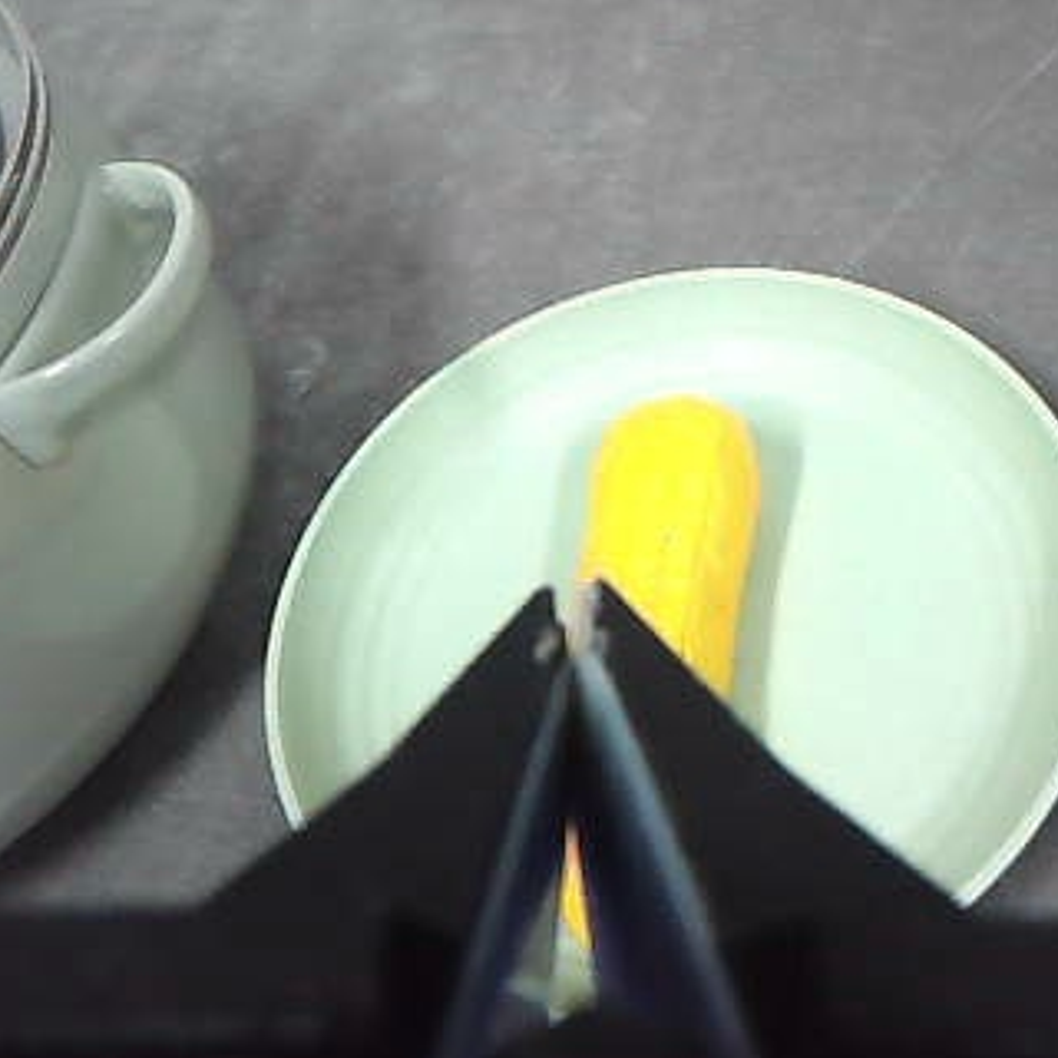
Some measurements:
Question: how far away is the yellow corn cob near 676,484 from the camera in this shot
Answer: about 13.7 inches

